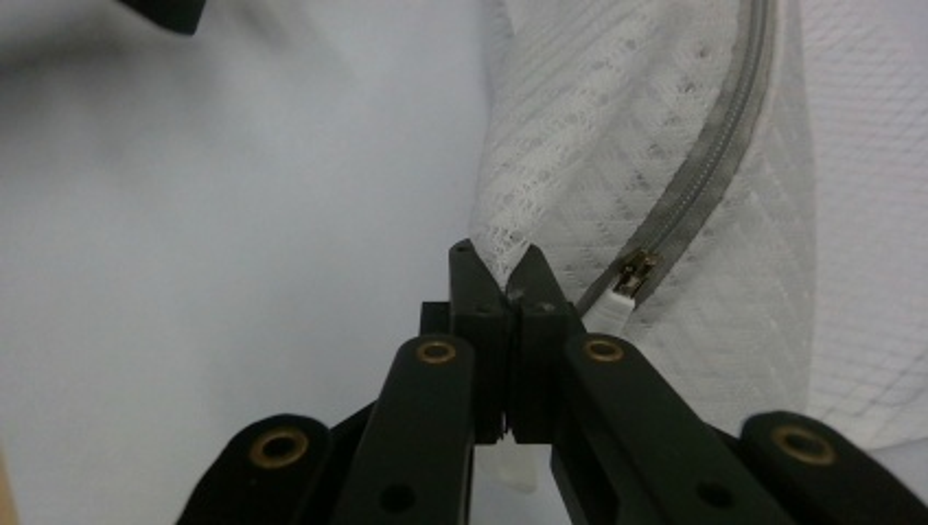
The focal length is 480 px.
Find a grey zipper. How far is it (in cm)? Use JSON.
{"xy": [633, 276], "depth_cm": 12.2}
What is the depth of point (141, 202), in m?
0.233
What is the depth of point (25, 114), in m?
0.272
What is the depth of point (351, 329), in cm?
19.0
